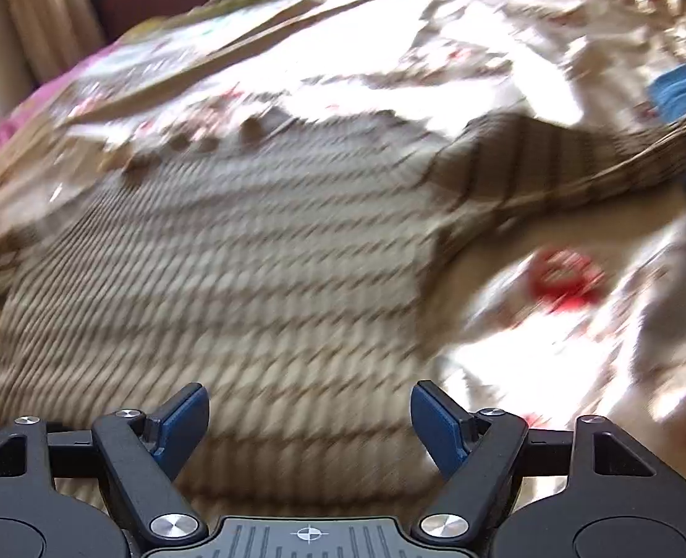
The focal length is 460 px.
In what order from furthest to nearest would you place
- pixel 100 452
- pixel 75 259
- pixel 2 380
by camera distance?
pixel 75 259
pixel 2 380
pixel 100 452

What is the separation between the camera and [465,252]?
0.273 metres

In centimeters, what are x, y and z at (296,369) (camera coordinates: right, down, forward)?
(-2.3, 4.5, 22.5)

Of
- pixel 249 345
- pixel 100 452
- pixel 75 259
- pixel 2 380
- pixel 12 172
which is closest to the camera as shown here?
pixel 100 452

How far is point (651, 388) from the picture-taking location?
0.150m

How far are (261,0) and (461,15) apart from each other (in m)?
0.769

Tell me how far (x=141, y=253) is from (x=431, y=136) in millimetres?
254

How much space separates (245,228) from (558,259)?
8.49 inches

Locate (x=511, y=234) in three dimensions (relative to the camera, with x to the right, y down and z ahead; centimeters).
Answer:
(10.4, -2.7, 27.1)

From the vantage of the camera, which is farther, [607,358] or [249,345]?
[249,345]

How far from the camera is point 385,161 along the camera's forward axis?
0.337 meters

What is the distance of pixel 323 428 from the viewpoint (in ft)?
0.615

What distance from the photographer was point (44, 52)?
1.877 meters

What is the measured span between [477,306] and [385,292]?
52mm

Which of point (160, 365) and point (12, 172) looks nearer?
point (160, 365)

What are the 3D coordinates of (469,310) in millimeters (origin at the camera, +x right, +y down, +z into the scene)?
(70, 17, 247)

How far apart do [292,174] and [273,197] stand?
2.8cm

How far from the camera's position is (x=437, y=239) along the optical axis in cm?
26.9

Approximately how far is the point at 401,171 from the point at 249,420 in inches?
8.02

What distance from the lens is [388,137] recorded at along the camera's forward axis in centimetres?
36.3

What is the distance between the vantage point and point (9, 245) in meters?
0.400

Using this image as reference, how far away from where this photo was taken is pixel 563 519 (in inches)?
2.16
